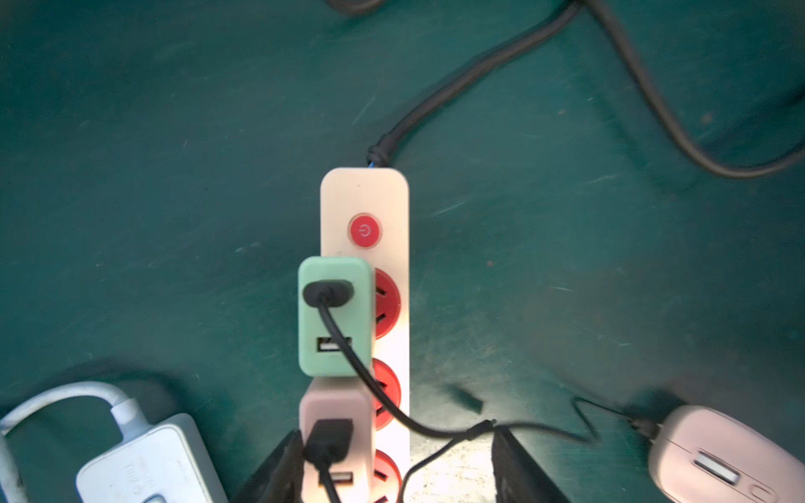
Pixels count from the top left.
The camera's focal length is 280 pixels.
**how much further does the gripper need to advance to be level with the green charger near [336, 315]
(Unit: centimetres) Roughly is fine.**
Around 2 cm to go.

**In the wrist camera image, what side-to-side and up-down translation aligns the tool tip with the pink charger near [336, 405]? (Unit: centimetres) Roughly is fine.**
2 cm left and 1 cm up to line up with the pink charger near [336, 405].

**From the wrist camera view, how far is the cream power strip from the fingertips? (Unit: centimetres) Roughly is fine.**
About 10 cm.

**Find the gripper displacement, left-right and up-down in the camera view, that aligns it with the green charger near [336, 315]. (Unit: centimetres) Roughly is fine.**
Go 2 cm left and 3 cm up.

